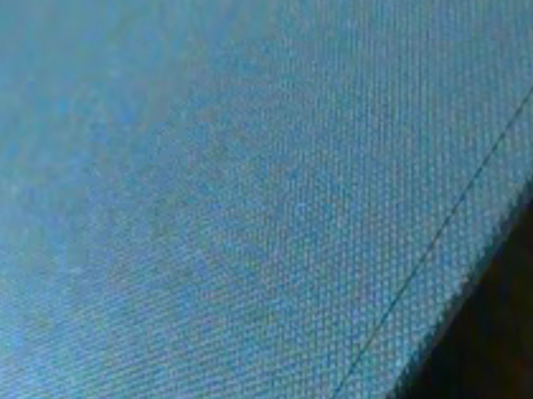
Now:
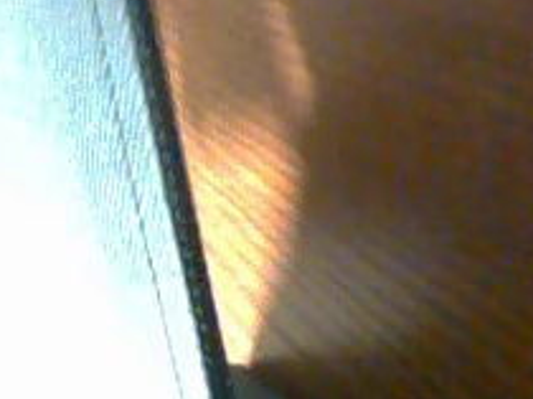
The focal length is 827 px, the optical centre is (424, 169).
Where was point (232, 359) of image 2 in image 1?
hidden
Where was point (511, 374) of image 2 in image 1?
hidden
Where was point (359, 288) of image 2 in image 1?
hidden
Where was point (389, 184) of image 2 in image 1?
out of view
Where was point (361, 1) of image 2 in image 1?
out of view
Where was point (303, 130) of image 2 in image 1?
out of view
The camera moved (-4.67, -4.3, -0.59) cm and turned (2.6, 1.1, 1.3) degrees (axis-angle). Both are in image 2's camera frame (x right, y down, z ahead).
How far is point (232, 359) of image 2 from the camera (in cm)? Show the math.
In image 1: hidden, so can't triangulate
Depth by eye ≈ 30.9 cm
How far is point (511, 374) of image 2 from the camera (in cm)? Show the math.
In image 1: hidden, so can't triangulate
Depth by eye ≈ 19.5 cm
